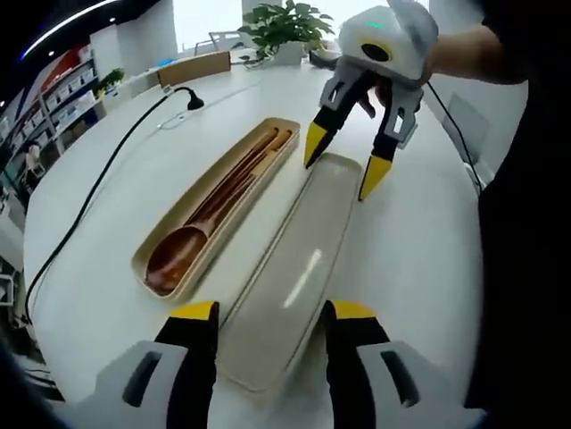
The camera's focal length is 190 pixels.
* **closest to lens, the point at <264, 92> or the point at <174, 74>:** The point at <264, 92>.
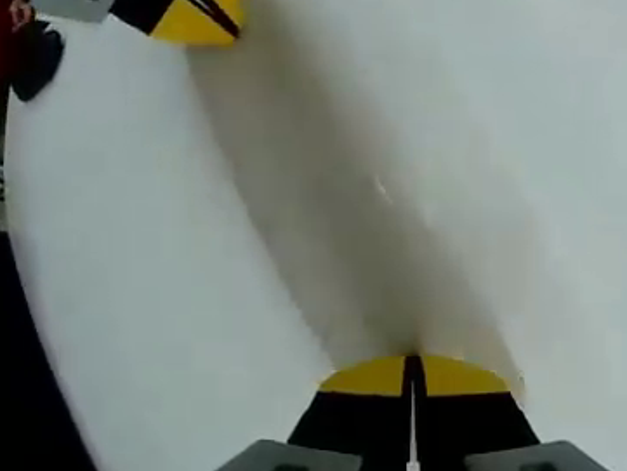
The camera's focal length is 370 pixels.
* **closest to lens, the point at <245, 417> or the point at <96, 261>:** The point at <245, 417>.
